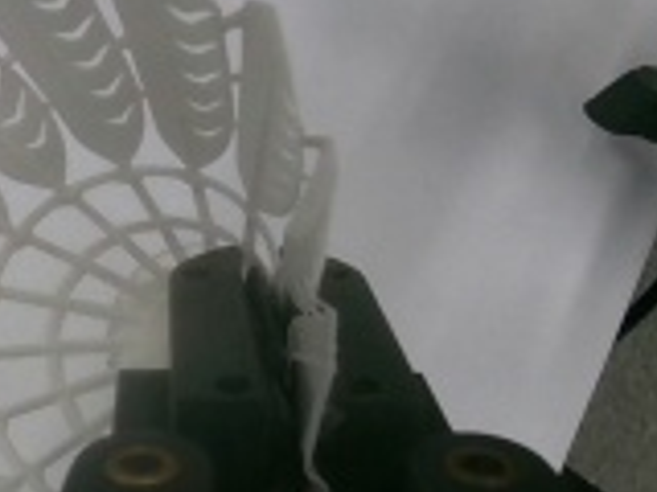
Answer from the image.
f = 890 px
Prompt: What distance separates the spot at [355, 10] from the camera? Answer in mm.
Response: 374 mm

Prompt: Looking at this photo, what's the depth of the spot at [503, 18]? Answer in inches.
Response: 16.1 in

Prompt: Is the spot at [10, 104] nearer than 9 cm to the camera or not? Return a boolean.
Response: false

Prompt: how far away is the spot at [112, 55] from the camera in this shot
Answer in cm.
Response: 14.0 cm

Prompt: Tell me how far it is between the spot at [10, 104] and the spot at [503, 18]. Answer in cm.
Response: 30.4 cm

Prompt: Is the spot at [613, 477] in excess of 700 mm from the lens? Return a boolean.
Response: true

